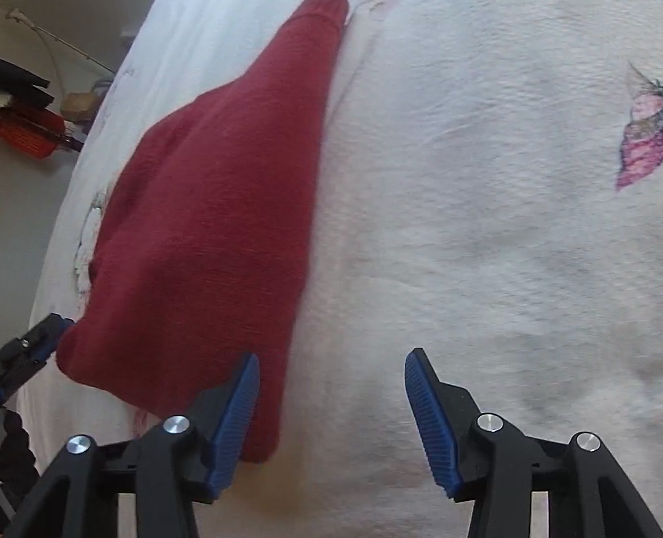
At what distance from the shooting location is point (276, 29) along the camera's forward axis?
1.103 feet

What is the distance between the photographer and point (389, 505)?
13.2 cm

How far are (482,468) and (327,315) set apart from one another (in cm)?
12.4

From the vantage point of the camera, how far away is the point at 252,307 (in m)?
0.17

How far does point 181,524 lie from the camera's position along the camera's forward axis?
47 mm

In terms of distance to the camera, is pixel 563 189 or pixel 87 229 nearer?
pixel 563 189

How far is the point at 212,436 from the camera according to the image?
0.251 feet

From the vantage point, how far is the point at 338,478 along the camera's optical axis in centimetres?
15.1

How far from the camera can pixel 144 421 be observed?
0.831 feet

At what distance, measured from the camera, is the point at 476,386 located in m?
0.13

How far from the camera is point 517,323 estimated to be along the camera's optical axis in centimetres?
13.0

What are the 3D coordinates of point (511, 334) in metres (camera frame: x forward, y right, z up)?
(0.130, 0.075, -0.027)

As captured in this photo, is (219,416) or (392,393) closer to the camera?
(219,416)

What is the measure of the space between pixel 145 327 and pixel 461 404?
0.539 ft

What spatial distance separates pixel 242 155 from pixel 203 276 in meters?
0.07

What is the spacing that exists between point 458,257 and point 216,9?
62.1 centimetres

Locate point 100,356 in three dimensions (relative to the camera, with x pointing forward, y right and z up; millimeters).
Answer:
(179, -144, -55)

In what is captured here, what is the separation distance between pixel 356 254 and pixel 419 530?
14.2cm

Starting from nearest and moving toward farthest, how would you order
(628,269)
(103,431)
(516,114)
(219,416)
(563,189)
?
(219,416) < (628,269) < (563,189) < (516,114) < (103,431)

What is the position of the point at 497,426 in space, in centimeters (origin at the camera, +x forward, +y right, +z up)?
(7.4, 4.1, -3.9)

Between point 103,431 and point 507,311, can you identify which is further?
point 103,431

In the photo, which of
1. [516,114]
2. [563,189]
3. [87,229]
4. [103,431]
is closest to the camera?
[563,189]

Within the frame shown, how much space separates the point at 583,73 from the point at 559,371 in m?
0.16
